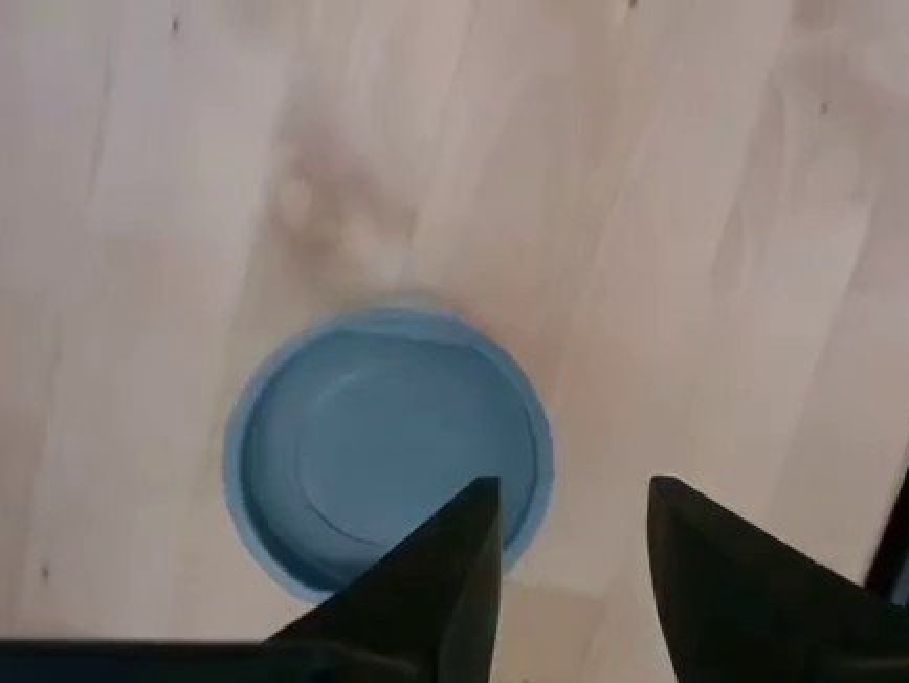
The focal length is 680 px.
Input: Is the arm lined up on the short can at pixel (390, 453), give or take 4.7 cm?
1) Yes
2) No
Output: 2
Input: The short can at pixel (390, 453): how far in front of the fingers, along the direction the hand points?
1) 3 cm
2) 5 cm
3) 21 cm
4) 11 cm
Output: 4
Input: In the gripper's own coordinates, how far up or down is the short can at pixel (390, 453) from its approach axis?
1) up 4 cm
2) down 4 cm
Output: 2
